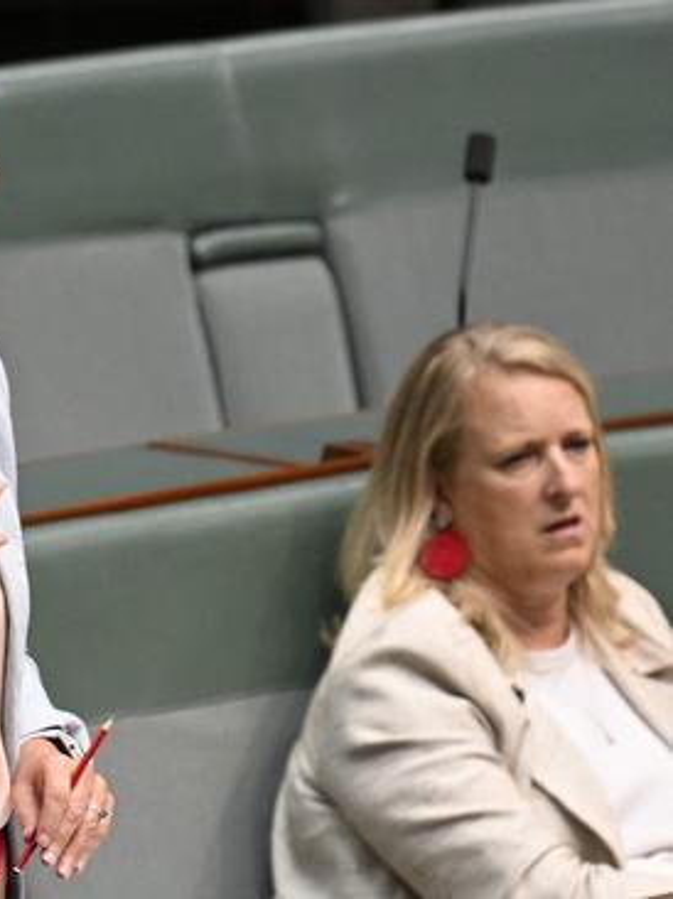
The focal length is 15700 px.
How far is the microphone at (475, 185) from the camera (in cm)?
1490.5
